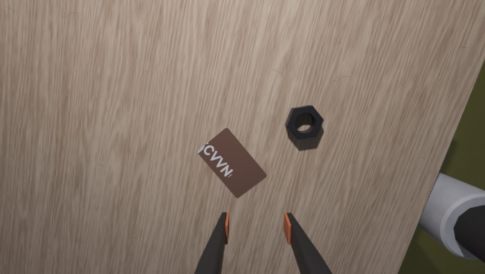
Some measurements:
> How far is the card at pixel (231, 162) beyond where the jaws currently end, along the gripper axis? A rough figure will do. Reply in plain English.
Approx. 14 cm.
> Lateral shift needed to align the end effector with the nut at pixel (314, 124)? A rough figure will do. Reply in plain English.
8 cm right, roughly.
> Quick one: lateral offset from the jaws to point (195, 37)? A rough figure will do. Reply in plain English.
7 cm left to line up with point (195, 37).
